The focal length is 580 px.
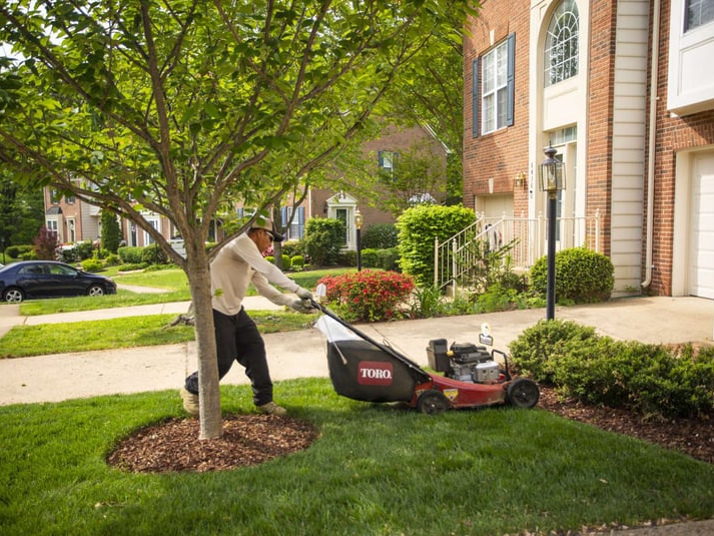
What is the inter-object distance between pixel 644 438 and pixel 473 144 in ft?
40.3

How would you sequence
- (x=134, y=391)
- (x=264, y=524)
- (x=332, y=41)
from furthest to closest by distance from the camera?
(x=134, y=391) > (x=332, y=41) > (x=264, y=524)

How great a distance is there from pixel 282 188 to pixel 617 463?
111 inches

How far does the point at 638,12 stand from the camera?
10040 millimetres

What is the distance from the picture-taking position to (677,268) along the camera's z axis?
9589 millimetres

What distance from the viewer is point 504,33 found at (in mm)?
13871

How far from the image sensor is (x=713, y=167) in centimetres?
897

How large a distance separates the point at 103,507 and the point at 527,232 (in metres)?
10.7

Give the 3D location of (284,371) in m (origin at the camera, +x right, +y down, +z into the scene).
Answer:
(-0.84, 1.20, 6.77)

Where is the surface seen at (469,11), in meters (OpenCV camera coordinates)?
(0.75, -1.71, 3.90)

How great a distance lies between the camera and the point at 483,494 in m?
3.29

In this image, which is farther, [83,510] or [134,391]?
[134,391]

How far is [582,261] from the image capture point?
975 cm

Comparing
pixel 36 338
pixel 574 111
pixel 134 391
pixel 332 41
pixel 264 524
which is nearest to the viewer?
pixel 264 524

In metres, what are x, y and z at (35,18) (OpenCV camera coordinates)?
(-2.04, -1.58, 3.66)

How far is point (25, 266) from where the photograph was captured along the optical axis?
17.6m

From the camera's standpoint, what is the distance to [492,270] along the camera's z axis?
1111cm

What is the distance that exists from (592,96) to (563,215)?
2393mm

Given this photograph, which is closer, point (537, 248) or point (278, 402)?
point (278, 402)

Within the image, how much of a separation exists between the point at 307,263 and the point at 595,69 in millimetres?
18365

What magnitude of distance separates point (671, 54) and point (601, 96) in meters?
1.43

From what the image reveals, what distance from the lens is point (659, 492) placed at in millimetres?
3241

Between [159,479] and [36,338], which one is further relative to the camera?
[36,338]
